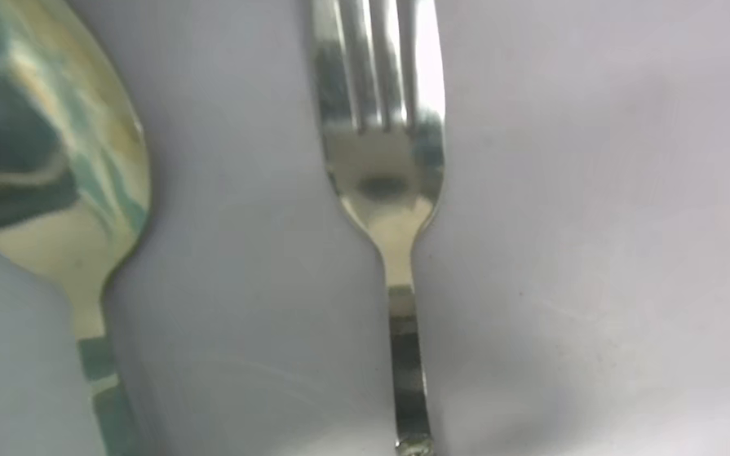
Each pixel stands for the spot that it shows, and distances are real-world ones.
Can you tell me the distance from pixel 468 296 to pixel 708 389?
0.066 meters

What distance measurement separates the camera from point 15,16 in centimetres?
9.8

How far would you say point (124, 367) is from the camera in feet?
0.396

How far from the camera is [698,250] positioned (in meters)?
0.114

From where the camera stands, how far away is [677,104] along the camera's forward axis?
0.111 meters

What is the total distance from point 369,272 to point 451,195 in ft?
0.074

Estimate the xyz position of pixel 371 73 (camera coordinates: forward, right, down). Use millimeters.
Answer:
(112, 3, -27)

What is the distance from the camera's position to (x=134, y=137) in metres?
0.108

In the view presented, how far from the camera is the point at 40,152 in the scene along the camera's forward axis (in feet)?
0.344

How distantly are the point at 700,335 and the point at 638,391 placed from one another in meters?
0.020

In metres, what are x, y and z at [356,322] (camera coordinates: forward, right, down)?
(0.118, -0.001, 0.019)

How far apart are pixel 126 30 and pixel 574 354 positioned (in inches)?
4.15

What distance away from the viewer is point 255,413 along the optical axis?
0.121 metres

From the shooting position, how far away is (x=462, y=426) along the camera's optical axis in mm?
121

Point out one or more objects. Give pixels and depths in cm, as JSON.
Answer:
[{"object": "cow-patterned fork", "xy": [406, 331], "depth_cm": 11.6}, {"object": "lilac mat", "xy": [671, 219], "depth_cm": 11.4}]
